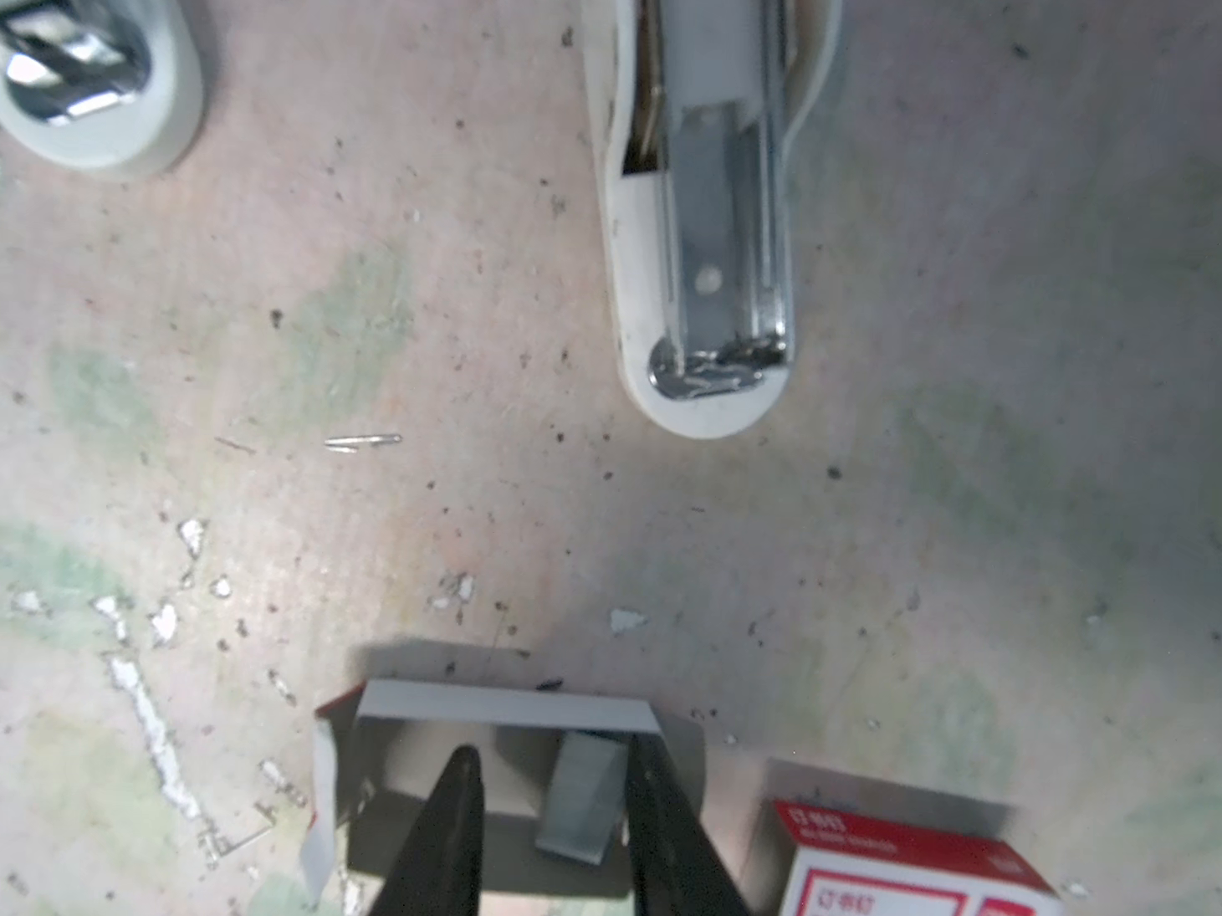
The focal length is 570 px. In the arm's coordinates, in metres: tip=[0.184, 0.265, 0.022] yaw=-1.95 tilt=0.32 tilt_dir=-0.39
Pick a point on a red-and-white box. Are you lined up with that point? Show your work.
Red-and-white box: pixel (877, 876)
Going straight down, the gripper lands at: (541, 775)
Error right in the image ≈ 0.058 m
Error up in the image ≈ -0.020 m
Image right, in the arm's axes = (cos(yaw), sin(yaw)) = (cos(-1.95), sin(-1.95)) = (-0.370, -0.929)
Image up, in the arm's axes = (-sin(yaw), cos(yaw)) = (0.929, -0.370)
Move = error right × image right + error up × image up = 0.058 × (-0.370, -0.929) + (-0.020) × (0.929, -0.370) = (-0.040, -0.046) m
New position = tip + move = (0.184, 0.265) + (-0.040, -0.046) = (0.144, 0.219) m
Distance to move = √((-0.040)² + (-0.046)²) = 0.061 m
Lined up (within 0.02 m)? 0.061 ≥ 0.02, so no
